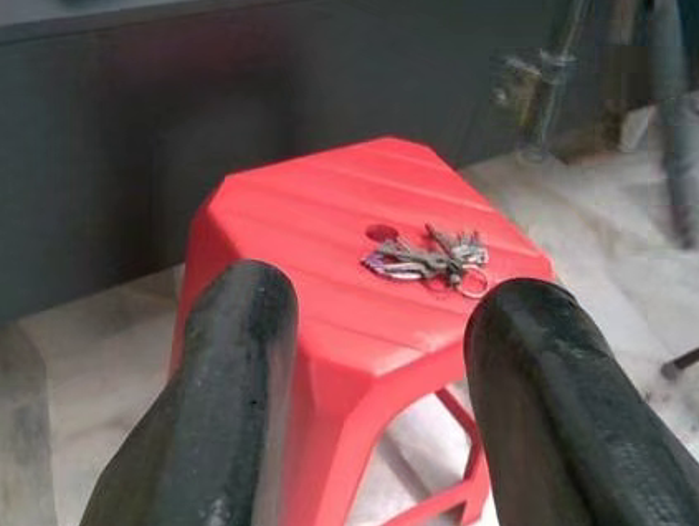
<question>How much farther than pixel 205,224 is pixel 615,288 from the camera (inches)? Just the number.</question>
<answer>26.2</answer>
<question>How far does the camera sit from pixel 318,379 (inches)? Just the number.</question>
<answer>20.2</answer>
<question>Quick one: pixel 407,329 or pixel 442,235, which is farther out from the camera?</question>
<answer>pixel 442,235</answer>
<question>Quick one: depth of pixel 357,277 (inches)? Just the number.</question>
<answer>22.7</answer>
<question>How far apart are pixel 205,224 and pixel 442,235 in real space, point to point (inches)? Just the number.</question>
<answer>8.6</answer>
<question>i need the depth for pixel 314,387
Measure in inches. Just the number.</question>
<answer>20.3</answer>
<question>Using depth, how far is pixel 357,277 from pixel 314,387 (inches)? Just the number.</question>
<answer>4.3</answer>
